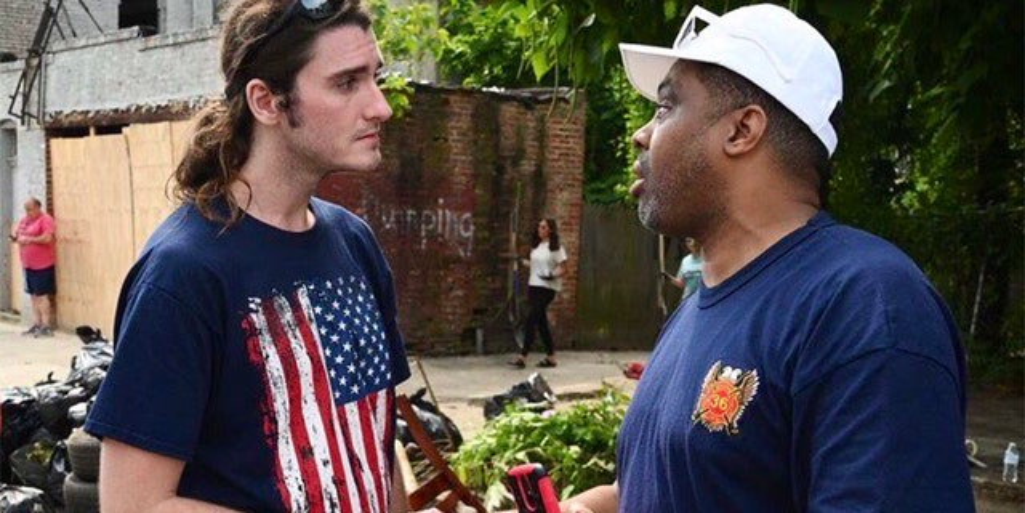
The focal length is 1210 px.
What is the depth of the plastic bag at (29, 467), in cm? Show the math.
Endpoints: (41, 440), (41, 488)
Actual size ≈ 26.8 cm
Apparent size = 488 − 440 = 48 px
Depth = focal length × actual size ÷ apparent size = 1210 × 26.8 ÷ 48 = 675.6 cm
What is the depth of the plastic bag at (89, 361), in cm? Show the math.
Endpoints: (71, 360), (112, 360)
Actual size ≈ 25.4 cm
Apparent size = 112 − 71 = 41 px
Depth = focal length × actual size ÷ apparent size = 1210 × 25.4 ÷ 41 = 749.6 cm
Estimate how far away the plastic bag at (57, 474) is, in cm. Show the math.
Endpoints: (62, 440), (54, 506)
Actual size ≈ 35.5 cm
Apparent size = √((62 − 54)² + (506 − 440)²) = 66 px
Depth = focal length × actual size ÷ apparent size = 1210 × 35.5 ÷ 66 = 650.8 cm
